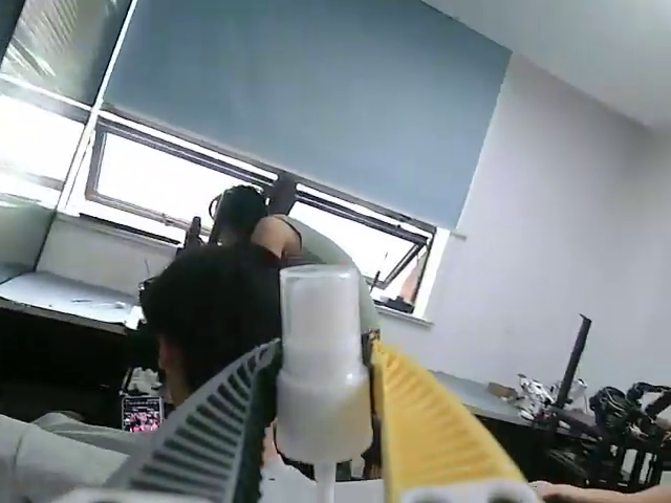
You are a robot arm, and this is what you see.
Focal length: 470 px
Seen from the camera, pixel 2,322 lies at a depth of 1.38 m.
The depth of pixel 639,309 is 2.79 m.
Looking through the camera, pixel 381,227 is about 2.39 m away.
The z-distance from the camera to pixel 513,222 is 2.63 m.
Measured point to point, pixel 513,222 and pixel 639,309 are 0.95 m apart.
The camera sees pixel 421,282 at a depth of 2.51 m.
